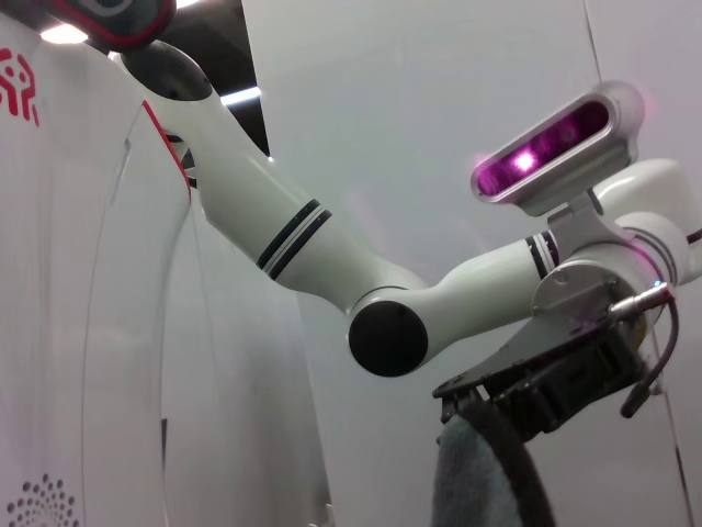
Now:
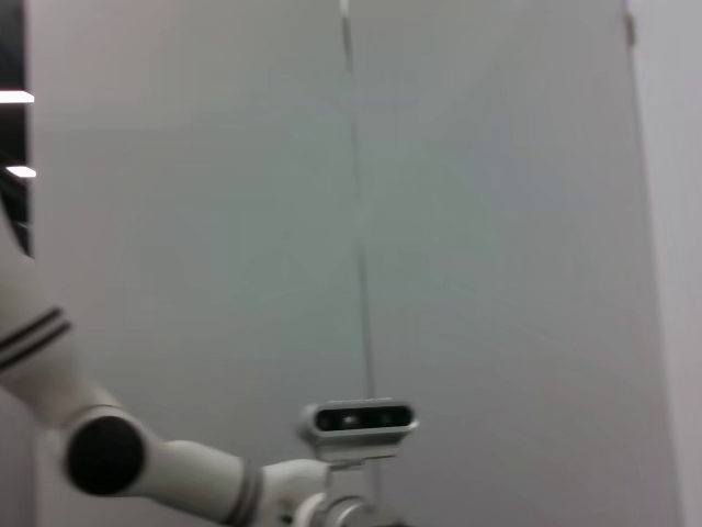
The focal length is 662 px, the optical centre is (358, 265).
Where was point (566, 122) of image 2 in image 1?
out of view
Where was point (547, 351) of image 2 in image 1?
out of view
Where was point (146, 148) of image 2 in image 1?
[364, 74]
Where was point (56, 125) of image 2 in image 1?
[281, 73]
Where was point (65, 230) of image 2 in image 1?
[307, 171]
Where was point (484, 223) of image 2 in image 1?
out of view
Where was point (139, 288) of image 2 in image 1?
[383, 213]
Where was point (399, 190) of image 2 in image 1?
[650, 46]
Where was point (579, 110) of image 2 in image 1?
out of view
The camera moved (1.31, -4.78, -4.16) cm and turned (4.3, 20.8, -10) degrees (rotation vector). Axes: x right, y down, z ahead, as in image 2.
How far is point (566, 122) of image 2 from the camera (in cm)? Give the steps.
Same point in image 1: out of view, so can't triangulate
Depth by eye ≈ 88.9 cm
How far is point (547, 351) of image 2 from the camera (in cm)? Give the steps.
Same point in image 1: out of view, so can't triangulate
Depth by eye ≈ 84.3 cm
